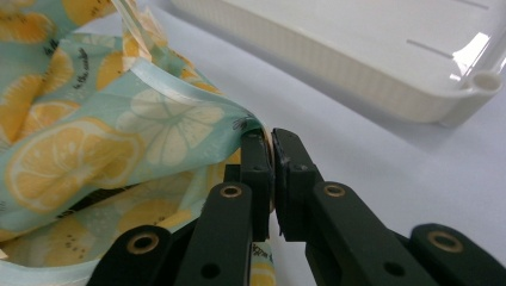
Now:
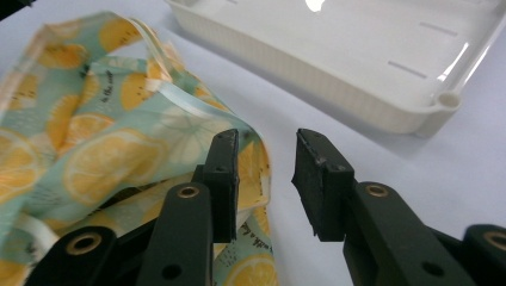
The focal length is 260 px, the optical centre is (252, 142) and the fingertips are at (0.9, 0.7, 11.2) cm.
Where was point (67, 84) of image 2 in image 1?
[27, 63]
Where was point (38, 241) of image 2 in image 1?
out of view
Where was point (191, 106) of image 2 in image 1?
[170, 89]
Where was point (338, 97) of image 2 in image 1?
[349, 79]
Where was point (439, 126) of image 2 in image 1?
[471, 114]
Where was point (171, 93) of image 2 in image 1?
[144, 72]
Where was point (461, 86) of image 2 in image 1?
[500, 65]
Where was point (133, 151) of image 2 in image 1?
[94, 147]
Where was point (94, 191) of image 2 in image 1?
[49, 195]
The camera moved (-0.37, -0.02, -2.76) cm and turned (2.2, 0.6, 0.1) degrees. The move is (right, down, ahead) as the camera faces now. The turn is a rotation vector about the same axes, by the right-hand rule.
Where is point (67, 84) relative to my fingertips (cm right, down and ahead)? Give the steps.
In image 1: (27, 63)
Lens distortion: small
Corrected for the turn = (27, 63) rotated by (-2.2, -0.6, -0.1) degrees = (25, 74)
Disparity in x = 25 - 67 = -42 px
Pixels from centre = 25 - 252 = -227 px
Depth = (focal length * move right - pixels from centre * move ahead) / disparity = (260 * (-0.37) - (-227) * (-2.76)) / (-42) = (-96.2 - 626.52) / (-42) = -722.72 / (-42) = 17.2 cm
Right of the camera ~ -12.4 cm
Down from the camera ~ -3.9 cm
From the fingertips = (right, down, depth) - fingertips = (-12.4, -3.9, 17.2) - (0.9, 0.7, 11.2) = (-13.3, -4.6, 6.0) cm
Between the fingers? no
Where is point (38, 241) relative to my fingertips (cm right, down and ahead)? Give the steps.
In image 1: out of view, so can't triangulate
Estimated depth ~ 10.2 cm
Right of the camera = (x - centre x) * depth / focal length = (38 - 252) * 10.2 / 260 = -8.4 cm
Down from the camera = (y - centre y) * depth / focal length = (241 - 142) * 10.2 / 260 = 3.9 cm
From the fingertips = (right, down, depth) - fingertips = (-8.4, 3.9, 10.2) - (0.9, 0.7, 11.2) = (-9.3, 3.2, -1.0) cm
Between the fingers? no
